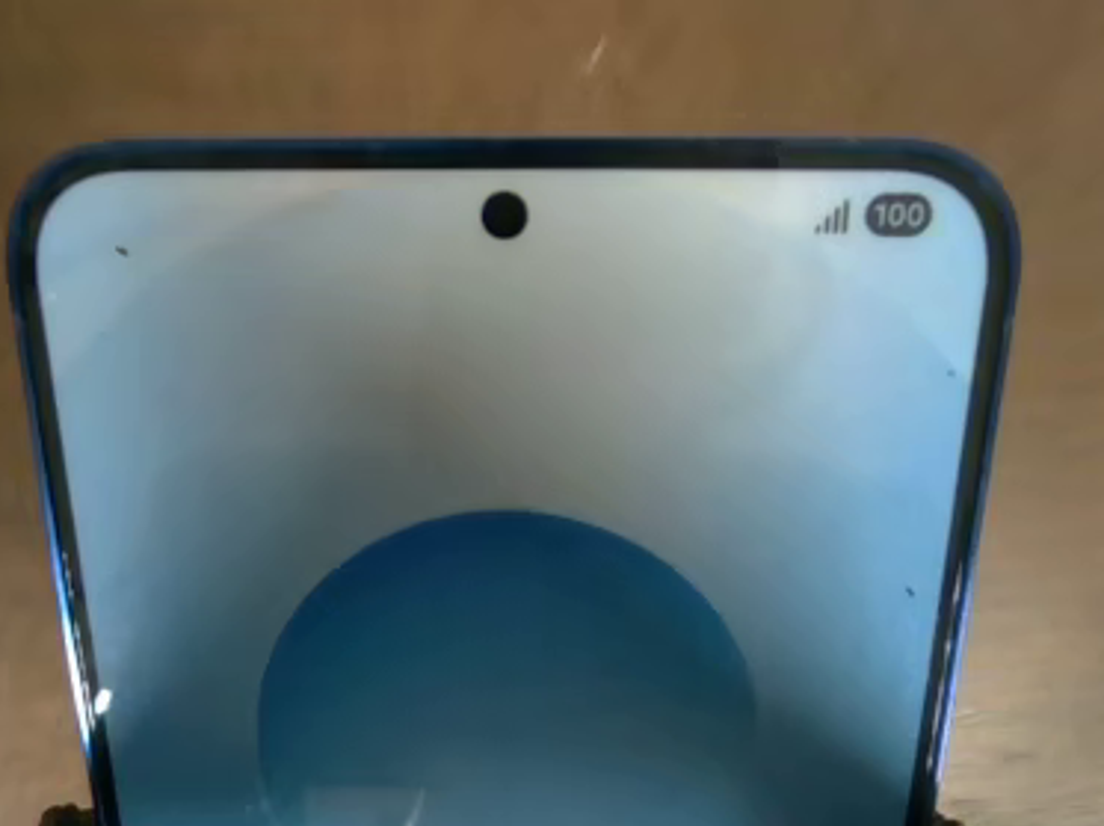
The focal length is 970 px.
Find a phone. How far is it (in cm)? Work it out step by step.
Location: (513, 413)
Endpoints: (63, 602), (966, 602)
Size in the image = 966 - 63 = 903 px
True size ≈ 7.4 cm
Depth = focal length * true size / size in the image = 970 * 7.4 / 903 = 7.9 cm
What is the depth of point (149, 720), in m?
0.08
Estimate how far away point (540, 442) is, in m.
0.07
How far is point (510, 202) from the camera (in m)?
0.07
